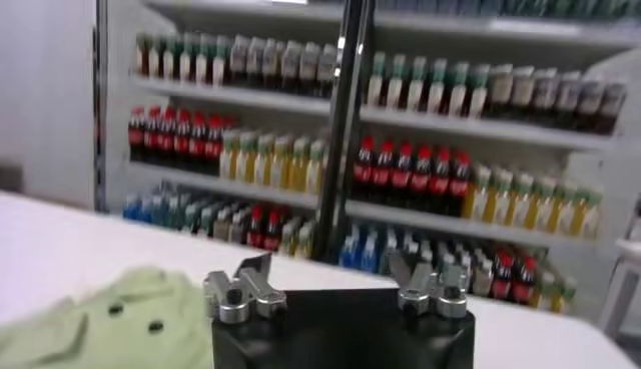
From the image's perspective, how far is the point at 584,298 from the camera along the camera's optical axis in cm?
116.3

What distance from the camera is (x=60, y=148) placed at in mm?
2118

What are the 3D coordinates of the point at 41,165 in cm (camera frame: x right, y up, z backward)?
(-187.5, 16.2, -217.6)

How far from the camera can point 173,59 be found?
951 mm

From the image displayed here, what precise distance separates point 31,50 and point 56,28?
216 millimetres

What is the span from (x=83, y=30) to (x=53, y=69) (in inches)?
12.71

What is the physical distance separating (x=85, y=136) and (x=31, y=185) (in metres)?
0.59

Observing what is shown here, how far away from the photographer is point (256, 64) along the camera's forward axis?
93.1 centimetres

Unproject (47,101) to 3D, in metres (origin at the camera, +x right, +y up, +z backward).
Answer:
(-1.712, 0.549, -2.030)

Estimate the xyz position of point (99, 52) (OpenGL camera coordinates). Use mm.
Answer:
(-845, 520, -1236)

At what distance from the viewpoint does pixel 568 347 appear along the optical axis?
0.33m

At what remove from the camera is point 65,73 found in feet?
6.50

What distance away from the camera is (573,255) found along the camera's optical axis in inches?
46.77

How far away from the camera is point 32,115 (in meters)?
2.06

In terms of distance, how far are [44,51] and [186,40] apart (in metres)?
1.68

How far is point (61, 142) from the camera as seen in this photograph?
2.10 m

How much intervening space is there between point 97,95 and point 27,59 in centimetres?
121.0
